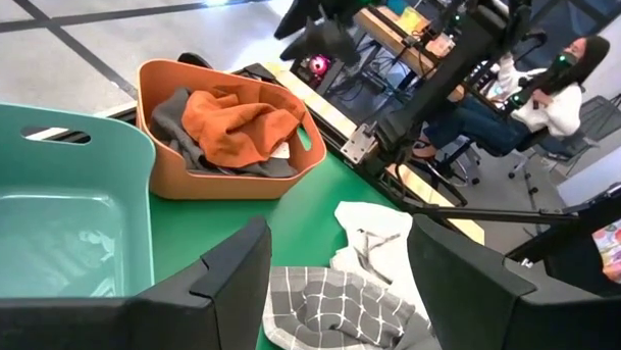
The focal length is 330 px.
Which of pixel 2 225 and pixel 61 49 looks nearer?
pixel 2 225

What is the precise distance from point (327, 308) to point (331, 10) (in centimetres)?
37.7

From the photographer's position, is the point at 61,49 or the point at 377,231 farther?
the point at 61,49

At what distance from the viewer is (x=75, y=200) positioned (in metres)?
0.408

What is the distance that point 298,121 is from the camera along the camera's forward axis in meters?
0.553

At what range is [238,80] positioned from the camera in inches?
21.79

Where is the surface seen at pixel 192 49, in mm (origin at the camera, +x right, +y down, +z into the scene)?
(-813, -862, 2252)

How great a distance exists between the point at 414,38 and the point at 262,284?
6.882ft

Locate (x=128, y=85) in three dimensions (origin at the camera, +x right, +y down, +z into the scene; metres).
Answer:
(-0.968, -0.478, 1.740)

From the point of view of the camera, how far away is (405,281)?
53.1 centimetres

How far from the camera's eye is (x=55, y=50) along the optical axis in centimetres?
164.8

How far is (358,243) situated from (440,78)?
13.43 inches

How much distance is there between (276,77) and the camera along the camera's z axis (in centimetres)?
86.3

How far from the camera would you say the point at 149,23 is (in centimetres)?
219.4

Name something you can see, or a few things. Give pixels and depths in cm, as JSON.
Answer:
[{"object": "dark grey towel", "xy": [172, 117], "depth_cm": 47.4}, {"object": "person", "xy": [564, 109], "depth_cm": 162.5}]

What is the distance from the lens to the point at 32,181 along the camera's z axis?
38.0 cm

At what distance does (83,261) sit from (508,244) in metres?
3.016

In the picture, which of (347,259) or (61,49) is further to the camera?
(61,49)
